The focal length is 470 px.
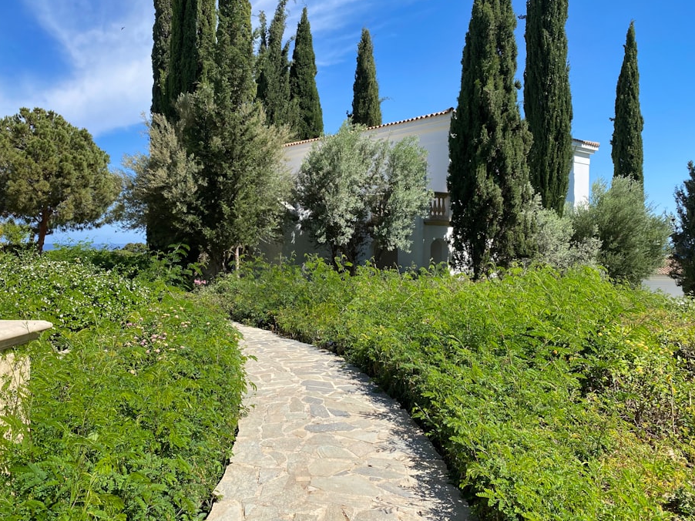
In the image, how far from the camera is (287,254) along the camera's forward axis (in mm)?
17734

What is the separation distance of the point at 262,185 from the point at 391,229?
4.39 metres

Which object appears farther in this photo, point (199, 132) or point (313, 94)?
point (313, 94)

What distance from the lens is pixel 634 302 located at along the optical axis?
6726mm

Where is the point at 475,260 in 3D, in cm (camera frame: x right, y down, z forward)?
(396, 1, 1463)

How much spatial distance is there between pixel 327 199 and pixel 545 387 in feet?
38.4

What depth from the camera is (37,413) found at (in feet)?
7.74

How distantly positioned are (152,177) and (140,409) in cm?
1114

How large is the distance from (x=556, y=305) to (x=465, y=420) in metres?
2.89

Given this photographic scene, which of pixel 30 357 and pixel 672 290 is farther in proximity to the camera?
pixel 672 290

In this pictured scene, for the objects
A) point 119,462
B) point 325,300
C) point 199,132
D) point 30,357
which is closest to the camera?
point 119,462

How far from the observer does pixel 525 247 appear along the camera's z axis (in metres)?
14.4

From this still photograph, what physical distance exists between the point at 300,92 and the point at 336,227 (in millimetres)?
12221

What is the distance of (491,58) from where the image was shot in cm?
1438

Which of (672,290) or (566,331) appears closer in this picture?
(566,331)

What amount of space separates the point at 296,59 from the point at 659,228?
18.6m

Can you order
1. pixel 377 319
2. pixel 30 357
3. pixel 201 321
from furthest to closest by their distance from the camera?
pixel 377 319
pixel 201 321
pixel 30 357

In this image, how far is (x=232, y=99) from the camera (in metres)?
13.3

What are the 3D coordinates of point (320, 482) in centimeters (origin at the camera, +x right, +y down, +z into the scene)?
(-21, 168, 361)

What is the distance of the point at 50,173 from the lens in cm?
2379

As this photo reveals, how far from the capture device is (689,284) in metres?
19.5

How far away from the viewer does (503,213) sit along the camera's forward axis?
565 inches

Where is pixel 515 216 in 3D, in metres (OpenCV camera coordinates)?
(5.07, -1.31, 14.27)
